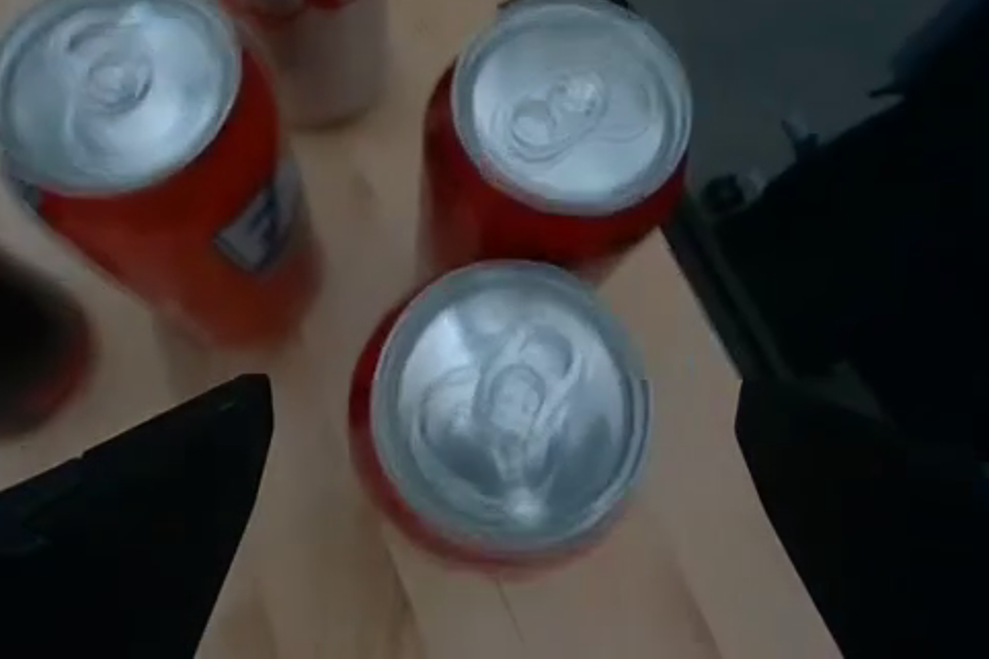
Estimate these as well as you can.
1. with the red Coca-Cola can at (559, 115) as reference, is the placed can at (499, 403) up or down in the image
Down
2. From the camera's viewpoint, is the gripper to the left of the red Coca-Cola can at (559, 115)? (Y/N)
Y
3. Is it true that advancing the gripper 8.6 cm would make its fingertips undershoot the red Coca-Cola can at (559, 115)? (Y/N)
N
